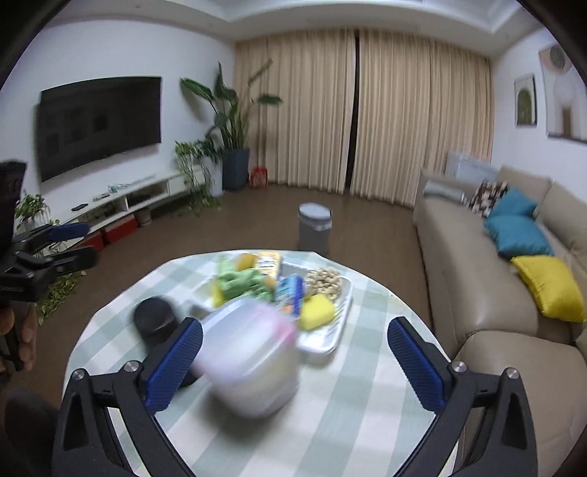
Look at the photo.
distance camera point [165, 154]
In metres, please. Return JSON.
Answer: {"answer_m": 1.973}
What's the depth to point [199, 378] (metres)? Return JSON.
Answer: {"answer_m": 0.270}
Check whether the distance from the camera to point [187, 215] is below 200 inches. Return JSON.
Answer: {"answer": true}
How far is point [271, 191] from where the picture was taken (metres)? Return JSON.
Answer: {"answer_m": 2.750}
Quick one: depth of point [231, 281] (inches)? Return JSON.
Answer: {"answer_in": 14.5}
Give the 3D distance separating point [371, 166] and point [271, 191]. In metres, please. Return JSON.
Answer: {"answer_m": 1.301}
